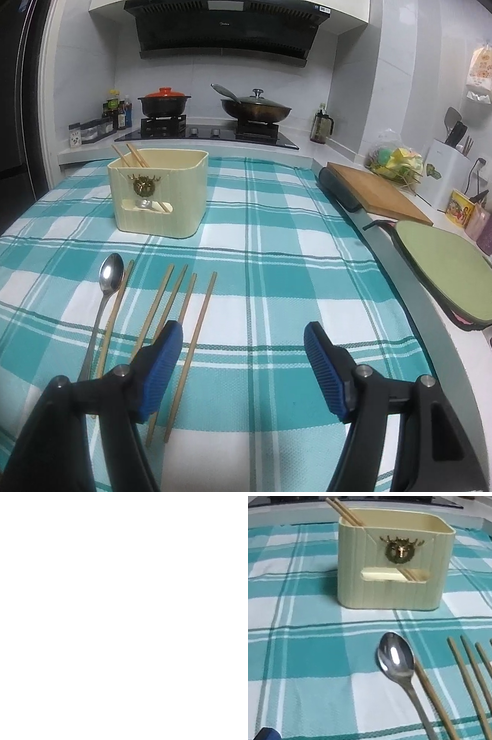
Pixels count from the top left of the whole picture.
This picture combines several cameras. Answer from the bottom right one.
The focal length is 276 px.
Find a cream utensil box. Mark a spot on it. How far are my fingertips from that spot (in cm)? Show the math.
Where the fingertips would meet: at (386, 726), depth ~ 13.1 cm
Cream utensil box: at (396, 563), depth ~ 35.1 cm
Forward = object depth - fingertip depth = 35.1 - 13.1 = 22.0 cm
Right of the fingertips ~ 1.3 cm
Down from the fingertips ~ -15.6 cm
Total distance = sqrt(forward**2 + right**2 + down**2) = sqrt(22.0**2 + 1.3**2 + (-15.6)**2) = 27.0 cm
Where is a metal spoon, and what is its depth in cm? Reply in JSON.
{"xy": [411, 699], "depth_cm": 27.6}
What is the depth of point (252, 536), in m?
0.63
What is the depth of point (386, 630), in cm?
35.9
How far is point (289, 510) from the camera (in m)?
0.66
